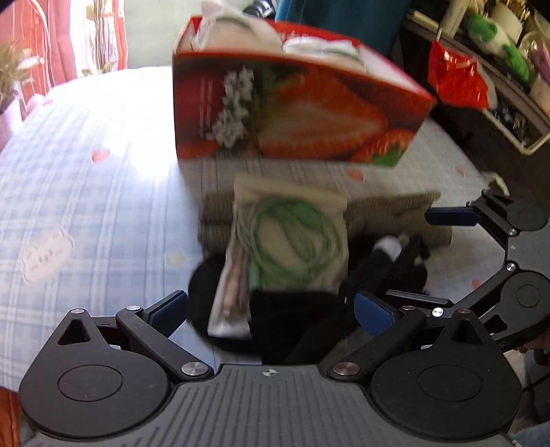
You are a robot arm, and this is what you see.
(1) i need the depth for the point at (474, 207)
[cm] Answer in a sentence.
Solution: The camera's distance to the point at (474, 207) comes out to 18.4 cm.
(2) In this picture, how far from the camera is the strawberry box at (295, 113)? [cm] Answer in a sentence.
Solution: The strawberry box at (295, 113) appears at a camera distance of 24.4 cm.
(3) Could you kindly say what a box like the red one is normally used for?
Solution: Storing or carrying things.
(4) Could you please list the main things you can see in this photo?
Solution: There is a box with a strawberry design, a clear plastic packet with something green in it, dark and brown soft items, a light patterned covering, and black gripper parts.
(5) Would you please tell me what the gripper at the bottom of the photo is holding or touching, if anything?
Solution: It isn't clearly holding anything, though its tips are near a dark, soft-looking item and it's hard to tell whether they touch it.
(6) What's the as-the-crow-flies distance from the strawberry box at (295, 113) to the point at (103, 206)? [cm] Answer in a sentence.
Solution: The estimated distance from the point at (103, 206) to the strawberry box at (295, 113) is 21.7 cm.
